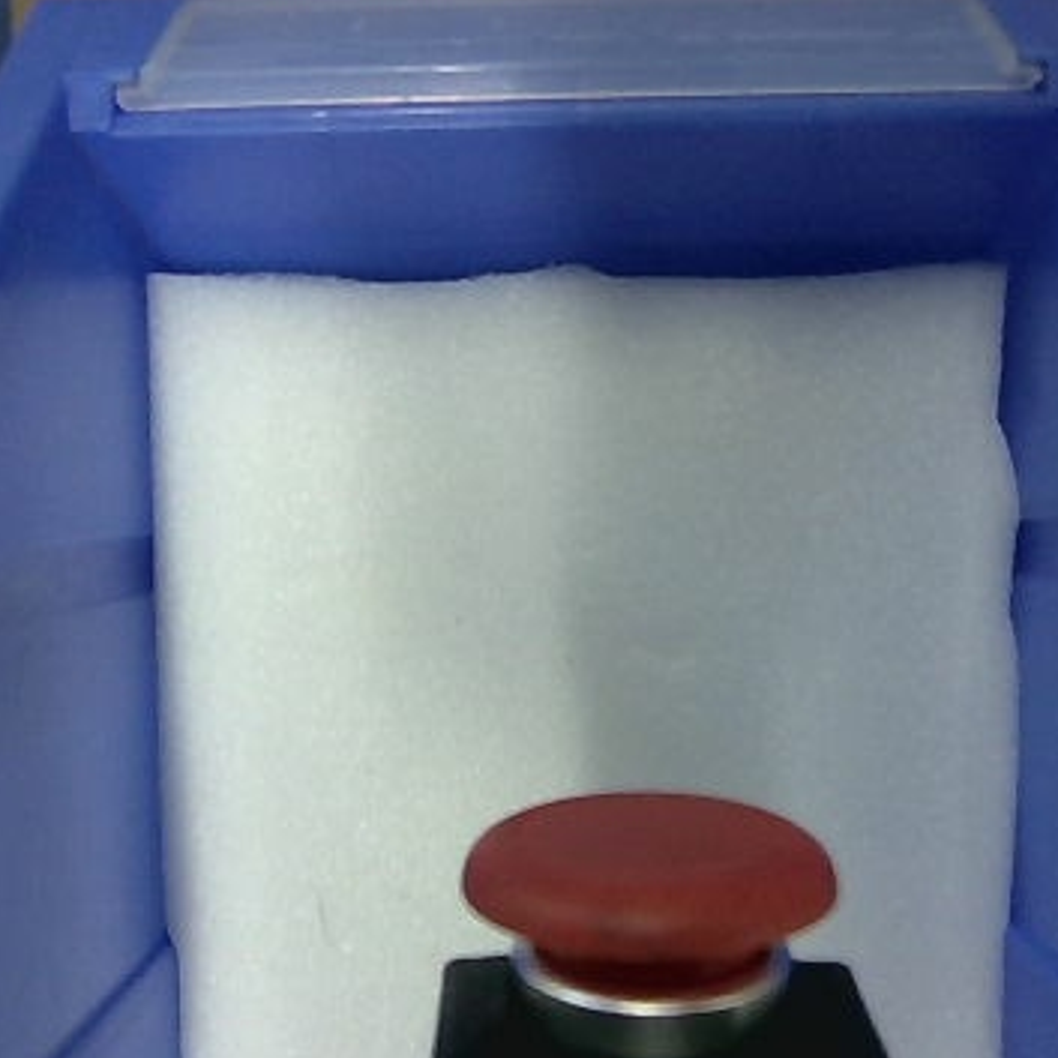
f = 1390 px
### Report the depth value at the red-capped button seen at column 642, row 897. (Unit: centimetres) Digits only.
13.2

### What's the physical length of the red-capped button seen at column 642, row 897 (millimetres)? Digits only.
37

